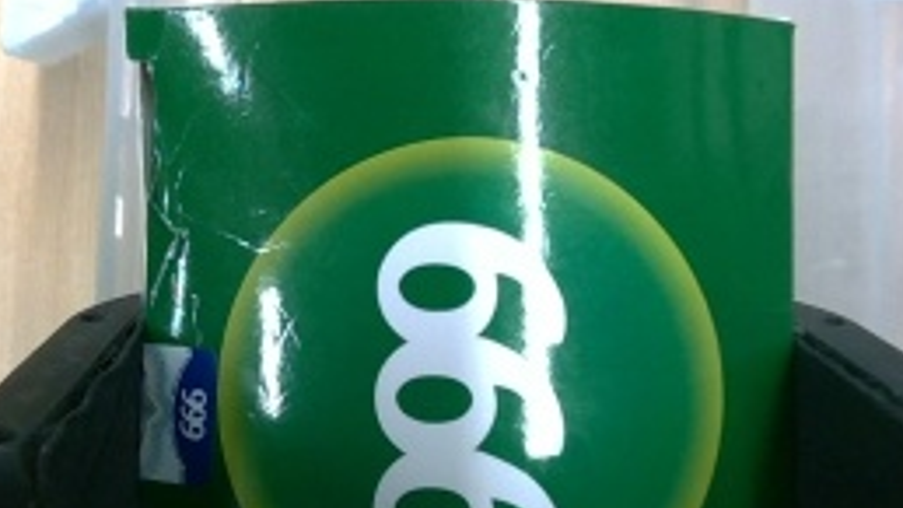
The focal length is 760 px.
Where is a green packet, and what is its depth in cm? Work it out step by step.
Pixel: (470, 331)
Edge pixels: (152, 352), (785, 352)
Span in the image = 785 - 152 = 633 px
True span ≈ 6.9 cm
Depth = focal length * true span / span in the image = 760 * 6.9 / 633 = 8.3 cm
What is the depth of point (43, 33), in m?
0.171
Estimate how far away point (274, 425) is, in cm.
8.0
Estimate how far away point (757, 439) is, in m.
0.082
